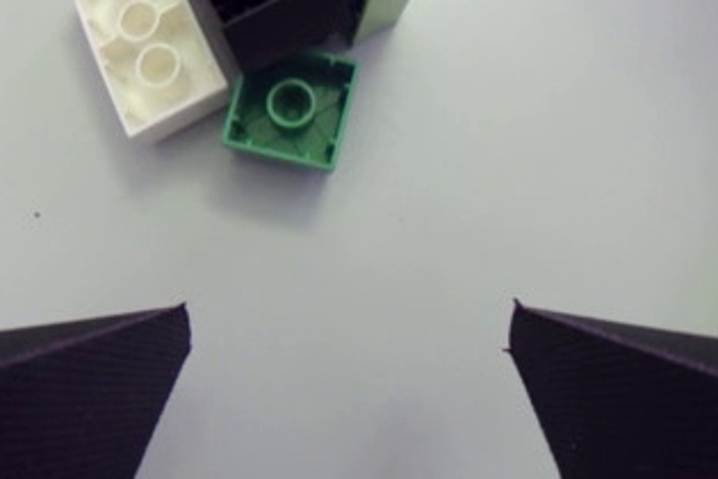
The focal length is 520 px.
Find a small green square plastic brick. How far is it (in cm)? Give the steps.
Location: (290, 96)
Endpoints: (234, 91), (345, 117)
Size in the image = √((345 - 234)² + (117 - 91)²) = 114 px
Actual size ≈ 3.3 cm
Depth = focal length × actual size / size in the image = 520 × 3.3 / 114 = 15.1 cm
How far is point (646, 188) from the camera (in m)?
0.170
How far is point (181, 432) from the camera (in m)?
0.152
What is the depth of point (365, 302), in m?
0.159
